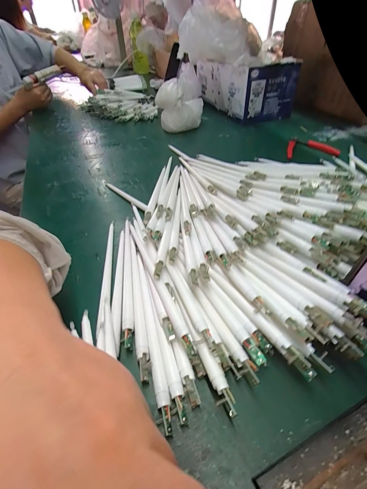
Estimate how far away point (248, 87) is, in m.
0.703
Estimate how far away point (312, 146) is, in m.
0.561
